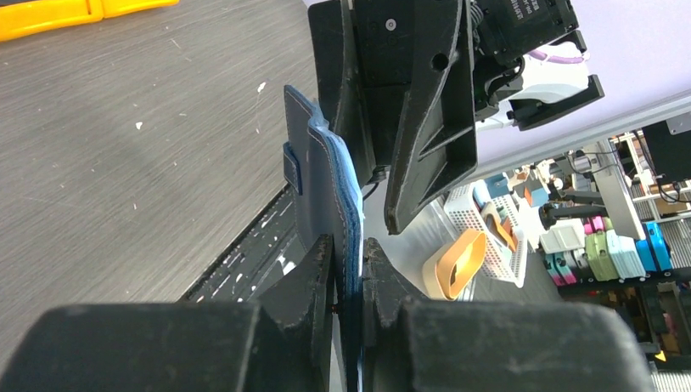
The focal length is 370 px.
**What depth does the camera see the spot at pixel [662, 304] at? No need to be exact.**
153 inches

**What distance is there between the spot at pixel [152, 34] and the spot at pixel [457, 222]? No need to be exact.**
32 inches

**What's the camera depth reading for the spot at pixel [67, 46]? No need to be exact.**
17 inches

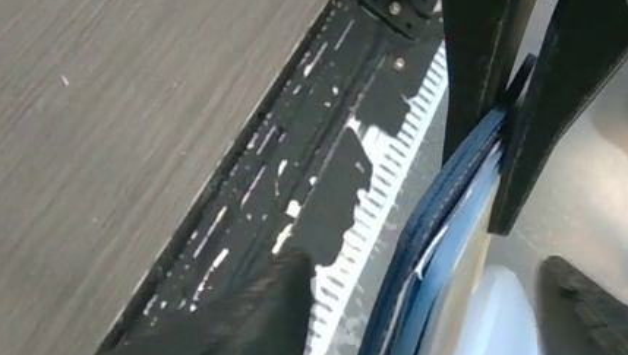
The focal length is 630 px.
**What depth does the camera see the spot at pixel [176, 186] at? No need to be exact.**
19 inches

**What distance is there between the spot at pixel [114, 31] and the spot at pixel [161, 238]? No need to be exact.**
6 inches

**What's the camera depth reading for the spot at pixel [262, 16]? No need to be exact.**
21 inches

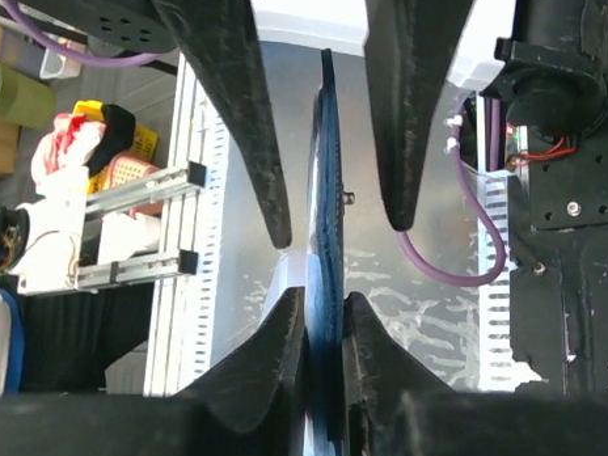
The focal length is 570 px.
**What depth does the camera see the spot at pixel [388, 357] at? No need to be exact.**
4 inches

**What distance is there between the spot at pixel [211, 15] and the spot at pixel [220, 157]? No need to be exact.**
24 inches

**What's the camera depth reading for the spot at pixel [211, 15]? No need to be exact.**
5 inches

